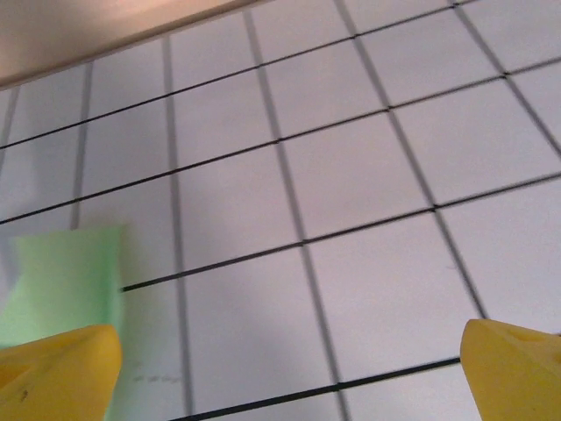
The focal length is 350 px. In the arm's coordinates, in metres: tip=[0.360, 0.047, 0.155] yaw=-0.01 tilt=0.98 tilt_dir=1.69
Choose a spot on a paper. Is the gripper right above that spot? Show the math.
Paper: at (67, 289)
Going straight down, the gripper lands at: (333, 378)
Gap right in the picture ~ -0.214 m
Gap up in the picture ~ 0.073 m
Picture right, in the arm's axes = (cos(yaw), sin(yaw)) = (cos(-0.01), sin(-0.01)) = (1.000, -0.010)
Picture up, in the arm's axes = (-sin(yaw), cos(yaw)) = (0.010, 1.000)
Move = gap right * picture right + gap up * picture up = -0.214 * (1.000, -0.010) + 0.073 * (0.010, 1.000) = (-0.213, 0.075) m
New position = tip + move = (0.360, 0.047) + (-0.213, 0.075) = (0.147, 0.122) m
Distance to move = sqrt((-0.213)**2 + 0.075**2) = 0.226 m
Lined up (within 0.02 m)? 0.226 >= 0.02, so no
